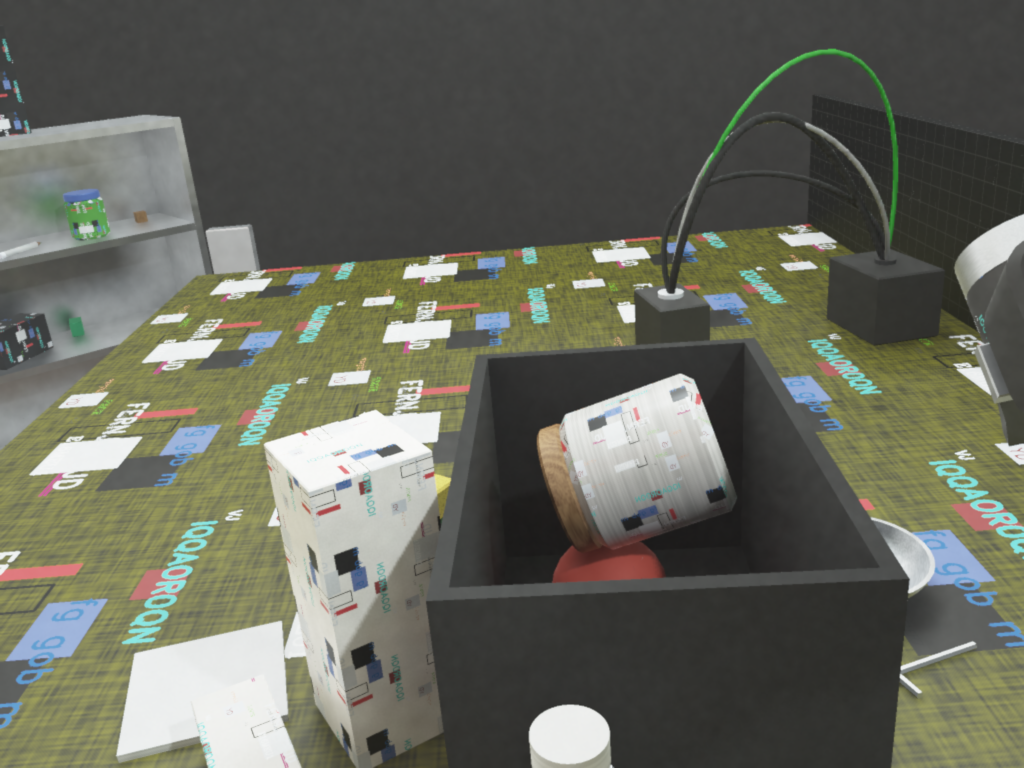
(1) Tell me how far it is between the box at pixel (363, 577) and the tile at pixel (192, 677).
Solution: 202 mm
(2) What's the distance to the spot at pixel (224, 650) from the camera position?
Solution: 632 mm
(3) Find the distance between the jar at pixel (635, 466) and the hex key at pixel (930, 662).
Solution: 235 mm
